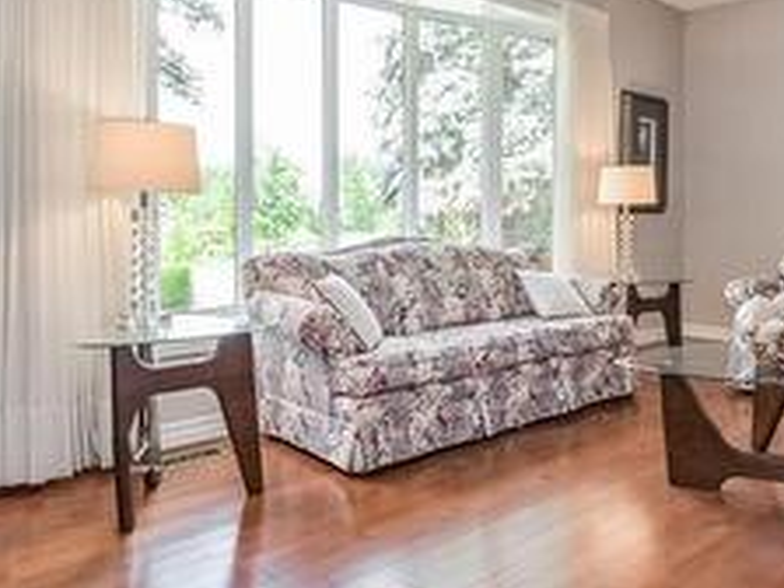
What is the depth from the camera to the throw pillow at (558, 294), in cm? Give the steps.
Opposite edges: (519, 272), (590, 313)
Actual span parallel to the image plane: about 44.7 cm
Span in the image = sqrt((590 - 519)^2 + (313 - 272)^2) = 82 px
Focal length: about 760 px
Depth = focal length * actual span / span in the image = 760 * 44.7 / 82 = 414.3 cm
